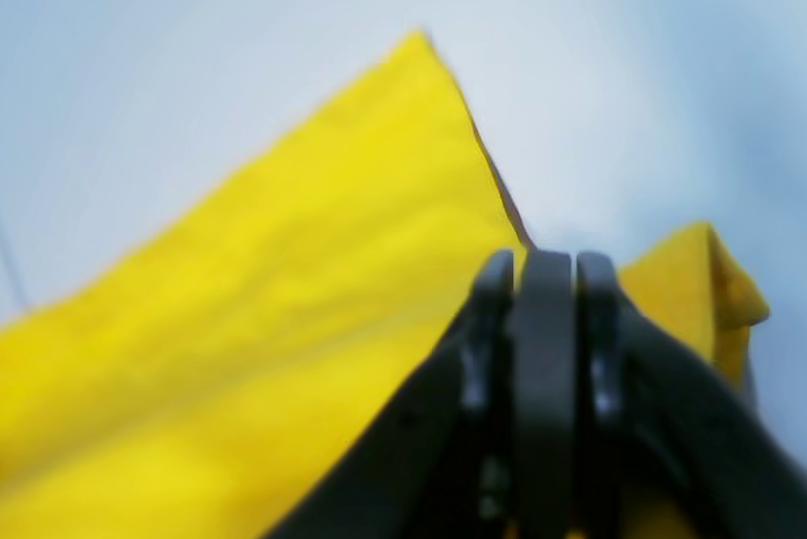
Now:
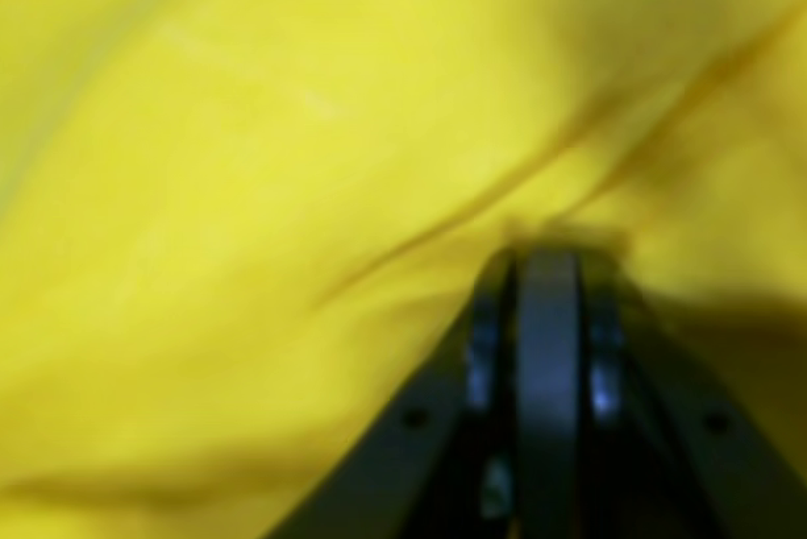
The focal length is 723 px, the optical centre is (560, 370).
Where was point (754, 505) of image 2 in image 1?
on the gripper
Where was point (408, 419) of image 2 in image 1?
on the gripper
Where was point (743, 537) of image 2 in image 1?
on the gripper
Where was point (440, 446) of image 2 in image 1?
on the gripper
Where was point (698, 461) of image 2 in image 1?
on the gripper
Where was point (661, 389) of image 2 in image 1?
on the gripper
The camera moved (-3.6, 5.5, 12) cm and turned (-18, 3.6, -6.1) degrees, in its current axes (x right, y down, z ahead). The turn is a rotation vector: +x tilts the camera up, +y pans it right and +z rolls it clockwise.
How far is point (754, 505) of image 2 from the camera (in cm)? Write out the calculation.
In image 1: it moves with the camera, so can't triangulate
Depth ≈ 6.9 cm
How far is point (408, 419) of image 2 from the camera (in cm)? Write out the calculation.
In image 1: it moves with the camera, so can't triangulate
Depth ≈ 8.4 cm
